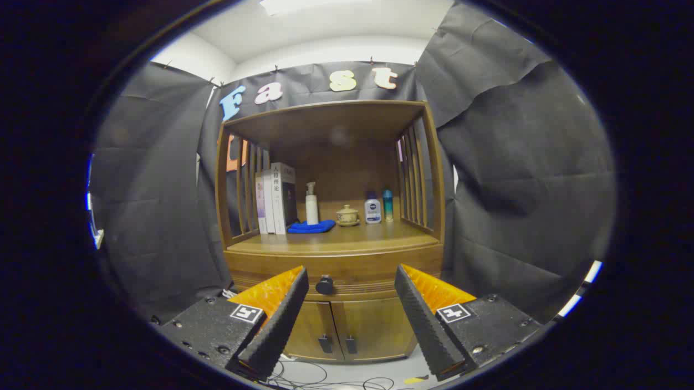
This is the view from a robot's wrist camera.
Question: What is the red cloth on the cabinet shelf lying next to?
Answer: The cloth is blue, not red; it's by the books.

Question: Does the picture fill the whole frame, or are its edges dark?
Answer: The edges are dark, with a round fisheye view in the middle.

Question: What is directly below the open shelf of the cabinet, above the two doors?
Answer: A wooden drawer with a dark knob

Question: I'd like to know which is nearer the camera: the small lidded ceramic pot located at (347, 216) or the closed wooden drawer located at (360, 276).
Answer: the closed wooden drawer

